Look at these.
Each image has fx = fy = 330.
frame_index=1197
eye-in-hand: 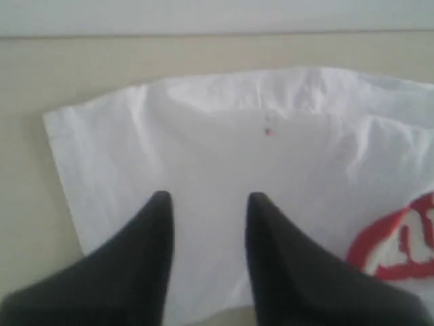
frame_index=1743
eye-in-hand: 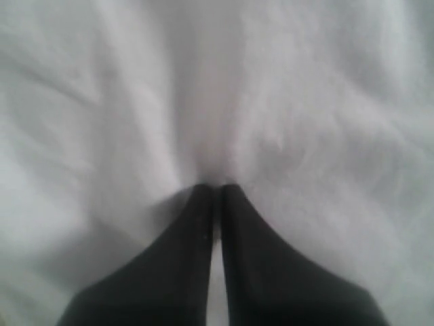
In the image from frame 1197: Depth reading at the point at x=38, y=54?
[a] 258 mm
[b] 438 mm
a
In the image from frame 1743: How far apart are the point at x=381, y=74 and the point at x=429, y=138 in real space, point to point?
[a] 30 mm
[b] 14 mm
a
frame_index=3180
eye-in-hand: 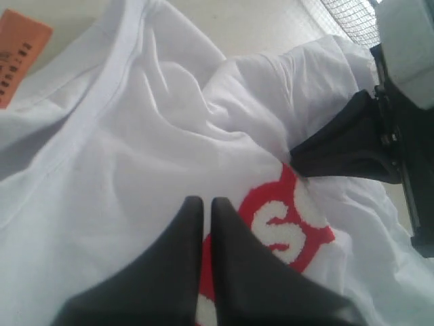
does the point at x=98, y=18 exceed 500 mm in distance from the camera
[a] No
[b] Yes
a
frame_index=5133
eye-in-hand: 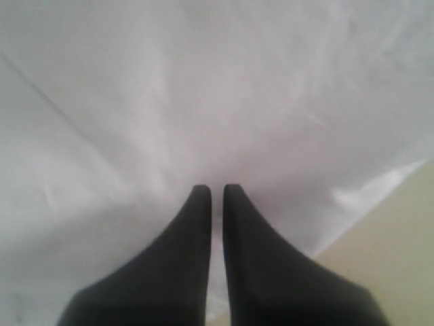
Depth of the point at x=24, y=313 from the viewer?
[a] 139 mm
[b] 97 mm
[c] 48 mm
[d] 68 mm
a
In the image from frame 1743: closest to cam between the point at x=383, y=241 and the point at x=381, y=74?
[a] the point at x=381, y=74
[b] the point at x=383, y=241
a
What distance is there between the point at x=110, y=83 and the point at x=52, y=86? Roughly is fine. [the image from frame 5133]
21 mm
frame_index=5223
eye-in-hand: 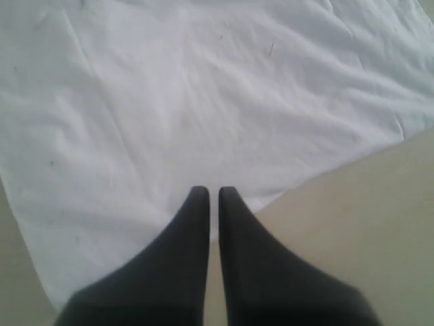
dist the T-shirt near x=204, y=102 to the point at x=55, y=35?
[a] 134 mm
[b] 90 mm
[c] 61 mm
a
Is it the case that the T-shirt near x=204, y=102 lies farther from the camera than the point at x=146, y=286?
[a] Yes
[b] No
a
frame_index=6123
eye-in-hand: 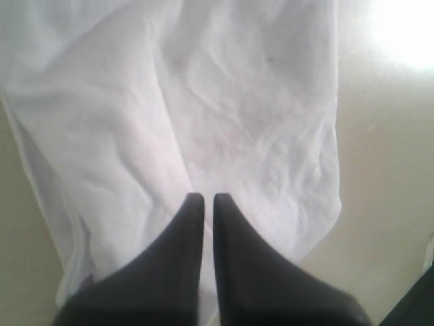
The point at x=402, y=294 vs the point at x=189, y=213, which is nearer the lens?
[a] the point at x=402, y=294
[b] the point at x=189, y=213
b
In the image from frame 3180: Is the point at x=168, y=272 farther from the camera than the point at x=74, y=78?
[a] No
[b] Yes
a
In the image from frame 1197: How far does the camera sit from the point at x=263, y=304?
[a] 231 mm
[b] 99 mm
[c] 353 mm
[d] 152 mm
b
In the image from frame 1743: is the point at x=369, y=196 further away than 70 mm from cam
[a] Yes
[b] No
a
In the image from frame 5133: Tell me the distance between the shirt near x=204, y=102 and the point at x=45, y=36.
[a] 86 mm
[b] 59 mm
b
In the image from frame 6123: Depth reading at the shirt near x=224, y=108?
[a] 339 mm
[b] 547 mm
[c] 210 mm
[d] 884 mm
c
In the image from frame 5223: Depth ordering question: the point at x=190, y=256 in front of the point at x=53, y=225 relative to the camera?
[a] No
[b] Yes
b
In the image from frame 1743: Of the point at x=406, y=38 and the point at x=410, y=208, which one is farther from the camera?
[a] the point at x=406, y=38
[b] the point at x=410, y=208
b
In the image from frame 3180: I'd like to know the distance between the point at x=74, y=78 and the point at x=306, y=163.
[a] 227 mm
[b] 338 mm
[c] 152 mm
c
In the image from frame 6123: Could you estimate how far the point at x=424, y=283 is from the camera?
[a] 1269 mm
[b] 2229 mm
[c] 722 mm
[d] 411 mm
d
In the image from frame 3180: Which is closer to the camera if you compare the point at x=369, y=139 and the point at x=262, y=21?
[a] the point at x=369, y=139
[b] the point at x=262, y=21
a
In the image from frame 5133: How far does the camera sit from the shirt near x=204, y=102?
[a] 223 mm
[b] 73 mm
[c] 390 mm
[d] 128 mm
d
